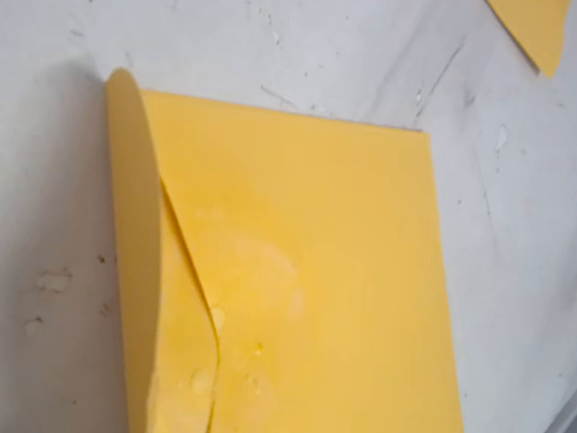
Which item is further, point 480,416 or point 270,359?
point 480,416

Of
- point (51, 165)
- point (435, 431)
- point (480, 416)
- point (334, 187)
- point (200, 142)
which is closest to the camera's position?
point (51, 165)

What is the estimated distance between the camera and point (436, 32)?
0.627 feet

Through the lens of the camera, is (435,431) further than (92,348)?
Yes

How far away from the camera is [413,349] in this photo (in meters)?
0.169

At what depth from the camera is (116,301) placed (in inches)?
4.10

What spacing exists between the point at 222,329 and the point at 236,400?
0.64 inches

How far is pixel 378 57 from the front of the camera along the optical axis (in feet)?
0.559

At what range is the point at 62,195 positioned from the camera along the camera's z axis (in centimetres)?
9.8

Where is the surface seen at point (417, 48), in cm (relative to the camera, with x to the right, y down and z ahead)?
(3.8, -4.9, 18.4)

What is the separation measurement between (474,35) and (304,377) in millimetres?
134

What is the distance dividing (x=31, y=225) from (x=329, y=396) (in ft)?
0.290

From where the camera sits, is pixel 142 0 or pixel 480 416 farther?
pixel 480 416

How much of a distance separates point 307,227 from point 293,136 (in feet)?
0.073

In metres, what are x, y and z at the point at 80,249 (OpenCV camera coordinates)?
(-0.044, 0.006, 0.100)

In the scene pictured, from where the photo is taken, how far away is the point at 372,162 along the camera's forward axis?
0.161 metres

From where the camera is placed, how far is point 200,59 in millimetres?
125

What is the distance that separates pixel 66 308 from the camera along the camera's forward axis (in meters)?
0.097

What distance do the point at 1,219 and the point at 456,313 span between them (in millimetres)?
154

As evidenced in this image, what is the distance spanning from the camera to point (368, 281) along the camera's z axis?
154 mm

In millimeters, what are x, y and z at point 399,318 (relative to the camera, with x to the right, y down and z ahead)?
(32, 30, 164)

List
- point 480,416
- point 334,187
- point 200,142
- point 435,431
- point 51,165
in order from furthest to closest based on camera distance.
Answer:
point 480,416 > point 435,431 > point 334,187 > point 200,142 > point 51,165

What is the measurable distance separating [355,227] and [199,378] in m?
0.065
